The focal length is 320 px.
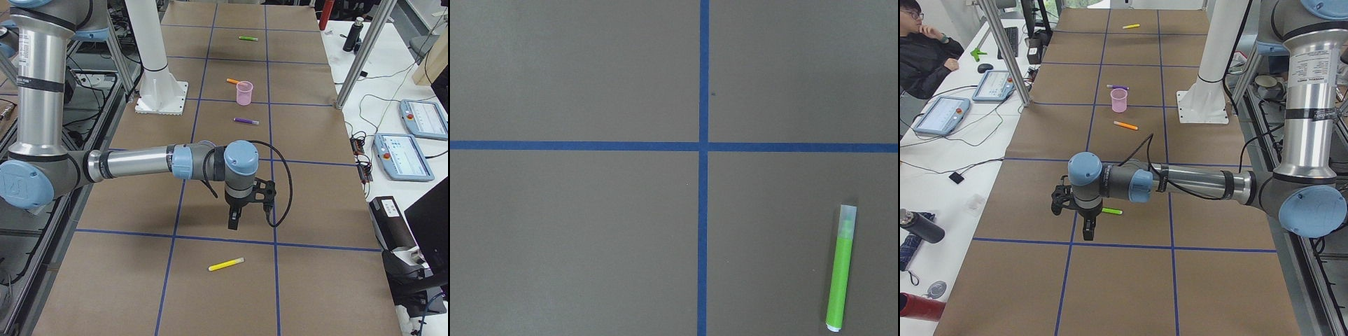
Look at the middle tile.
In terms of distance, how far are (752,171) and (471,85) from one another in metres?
0.336

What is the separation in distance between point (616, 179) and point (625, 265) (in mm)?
98

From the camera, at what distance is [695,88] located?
1.202 feet

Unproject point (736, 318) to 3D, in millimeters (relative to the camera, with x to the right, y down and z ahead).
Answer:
(70, 166, 361)

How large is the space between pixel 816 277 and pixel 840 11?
299 millimetres

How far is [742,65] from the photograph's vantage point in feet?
1.198

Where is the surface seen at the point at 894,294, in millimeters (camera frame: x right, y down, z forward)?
(242, 138, 355)

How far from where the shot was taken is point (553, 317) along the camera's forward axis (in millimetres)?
369

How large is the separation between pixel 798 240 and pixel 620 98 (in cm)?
25.5

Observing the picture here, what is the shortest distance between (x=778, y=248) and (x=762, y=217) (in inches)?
1.50

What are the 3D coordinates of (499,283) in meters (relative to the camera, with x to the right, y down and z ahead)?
(-0.200, 0.131, 0.370)

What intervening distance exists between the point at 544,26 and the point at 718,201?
0.924ft

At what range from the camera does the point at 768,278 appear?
1.182 feet

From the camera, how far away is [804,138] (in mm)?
362

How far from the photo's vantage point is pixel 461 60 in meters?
0.374

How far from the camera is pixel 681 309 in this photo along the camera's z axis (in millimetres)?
365

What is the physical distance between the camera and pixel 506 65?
0.373 meters

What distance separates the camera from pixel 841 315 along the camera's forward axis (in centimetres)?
35.4
